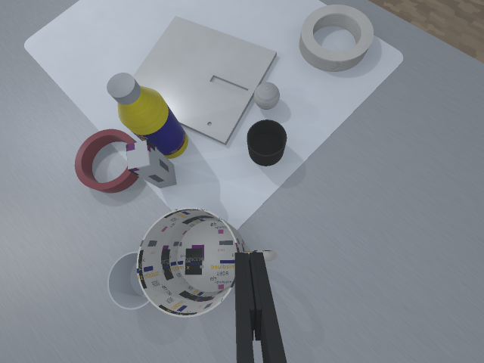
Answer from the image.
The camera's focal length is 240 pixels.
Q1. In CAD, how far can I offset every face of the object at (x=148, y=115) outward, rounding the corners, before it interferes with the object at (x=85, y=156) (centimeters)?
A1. about 1.8 cm

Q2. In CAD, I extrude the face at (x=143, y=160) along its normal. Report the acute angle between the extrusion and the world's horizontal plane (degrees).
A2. about 90 degrees

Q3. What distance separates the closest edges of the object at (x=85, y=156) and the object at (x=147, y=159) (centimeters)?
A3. about 2.3 cm

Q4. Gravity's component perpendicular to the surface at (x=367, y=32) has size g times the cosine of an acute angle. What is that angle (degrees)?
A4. about 0 degrees

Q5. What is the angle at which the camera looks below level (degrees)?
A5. about 74 degrees

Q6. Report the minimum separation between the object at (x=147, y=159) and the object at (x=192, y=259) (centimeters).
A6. about 6.8 cm

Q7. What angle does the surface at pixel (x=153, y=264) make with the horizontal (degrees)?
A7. about 90 degrees

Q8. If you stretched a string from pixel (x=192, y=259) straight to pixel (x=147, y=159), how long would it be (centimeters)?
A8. about 14.8 cm

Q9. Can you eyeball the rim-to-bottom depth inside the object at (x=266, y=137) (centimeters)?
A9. about 4.0 cm

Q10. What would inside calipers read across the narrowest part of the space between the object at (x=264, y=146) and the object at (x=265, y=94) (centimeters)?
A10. about 3.3 cm

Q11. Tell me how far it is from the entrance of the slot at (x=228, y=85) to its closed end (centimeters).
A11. about 0.5 cm

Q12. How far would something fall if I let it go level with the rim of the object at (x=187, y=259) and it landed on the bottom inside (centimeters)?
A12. about 10.8 cm

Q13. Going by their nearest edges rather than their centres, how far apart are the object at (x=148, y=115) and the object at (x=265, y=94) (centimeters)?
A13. about 11.8 cm

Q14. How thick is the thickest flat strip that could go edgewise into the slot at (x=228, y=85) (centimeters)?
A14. about 1.3 cm

